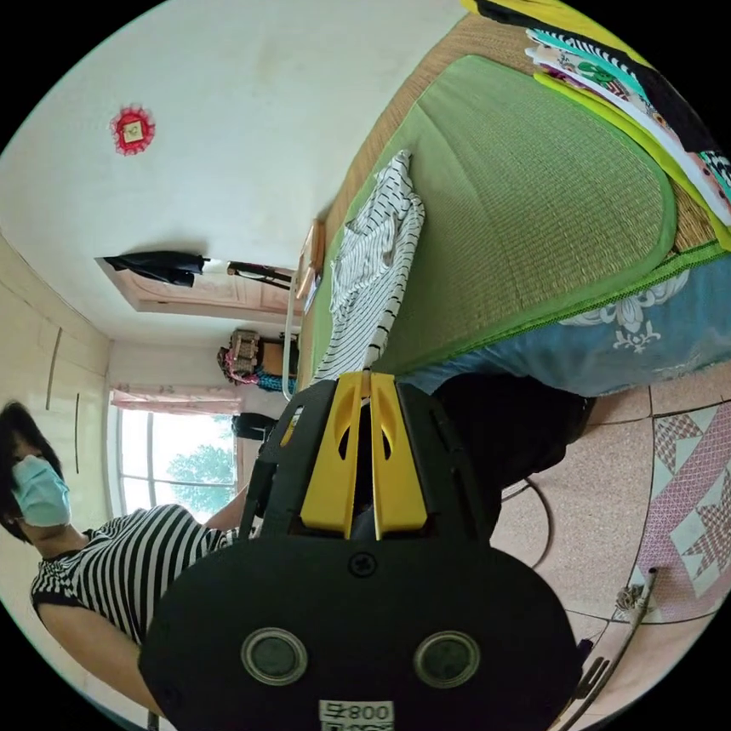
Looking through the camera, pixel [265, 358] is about 102.3in away.
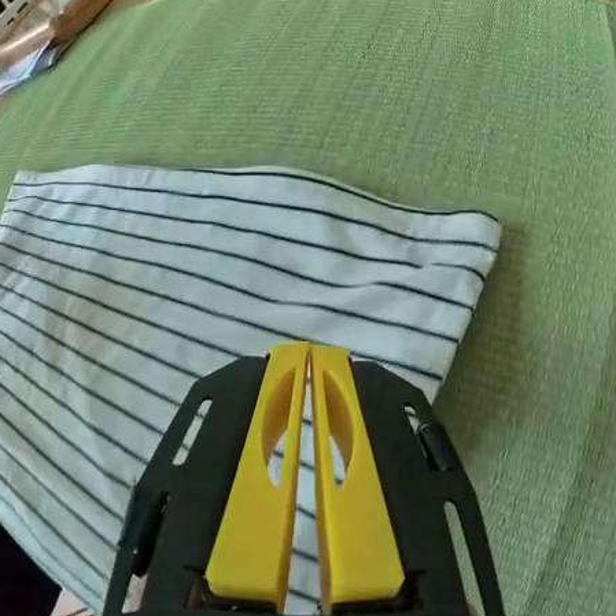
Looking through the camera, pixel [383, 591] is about 2.1in away.
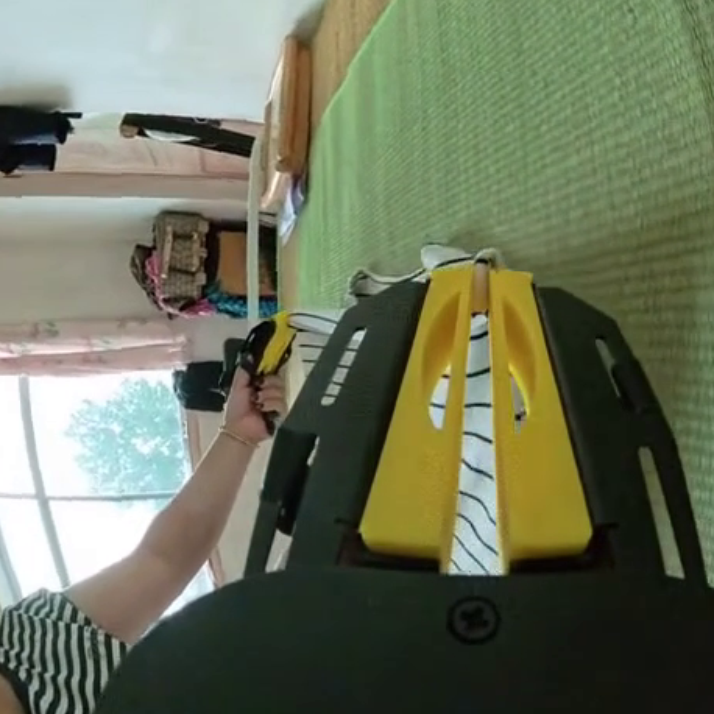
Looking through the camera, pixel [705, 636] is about 1.5in away.
